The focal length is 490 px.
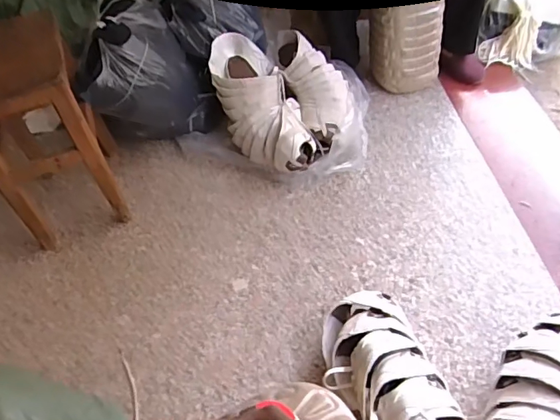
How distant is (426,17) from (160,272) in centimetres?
94.5

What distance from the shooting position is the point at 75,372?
0.941 m

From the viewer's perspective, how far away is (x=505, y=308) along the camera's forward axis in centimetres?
94.8

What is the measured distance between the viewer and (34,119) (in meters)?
1.480

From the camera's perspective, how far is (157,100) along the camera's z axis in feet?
4.060

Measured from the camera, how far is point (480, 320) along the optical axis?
941 mm

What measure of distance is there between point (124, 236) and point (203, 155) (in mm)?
324

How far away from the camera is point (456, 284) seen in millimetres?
995

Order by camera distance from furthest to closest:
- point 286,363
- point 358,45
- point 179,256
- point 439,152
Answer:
point 358,45 → point 439,152 → point 179,256 → point 286,363

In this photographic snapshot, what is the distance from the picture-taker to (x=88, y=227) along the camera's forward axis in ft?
3.942

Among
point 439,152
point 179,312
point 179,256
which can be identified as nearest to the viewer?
point 179,312

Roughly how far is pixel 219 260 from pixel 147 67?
504mm

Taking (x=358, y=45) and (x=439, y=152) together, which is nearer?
(x=439, y=152)

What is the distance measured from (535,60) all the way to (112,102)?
4.210ft

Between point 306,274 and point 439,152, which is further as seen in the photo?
point 439,152

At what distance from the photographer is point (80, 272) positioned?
110.7 centimetres

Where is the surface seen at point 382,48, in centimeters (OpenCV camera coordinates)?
(28.7, -45.6, 136.9)

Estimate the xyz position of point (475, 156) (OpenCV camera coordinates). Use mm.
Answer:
(501, -137, 1249)

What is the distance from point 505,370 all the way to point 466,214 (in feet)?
1.425

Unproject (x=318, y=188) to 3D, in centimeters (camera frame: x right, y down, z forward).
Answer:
(9.5, -5.4, 121.1)

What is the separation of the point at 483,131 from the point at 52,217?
1162 millimetres

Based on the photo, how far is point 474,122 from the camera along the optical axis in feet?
4.447

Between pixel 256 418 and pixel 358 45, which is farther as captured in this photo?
pixel 358 45
